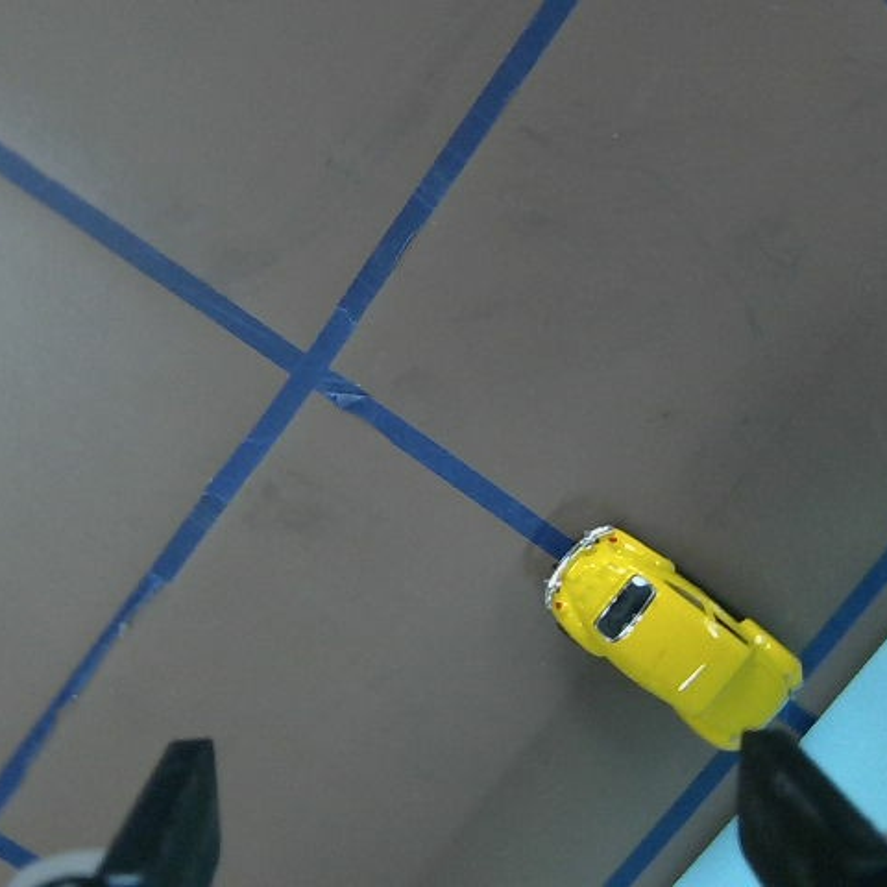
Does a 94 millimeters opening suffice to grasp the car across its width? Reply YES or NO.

YES

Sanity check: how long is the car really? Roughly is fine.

100 millimeters

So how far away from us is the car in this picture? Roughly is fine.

321 millimeters

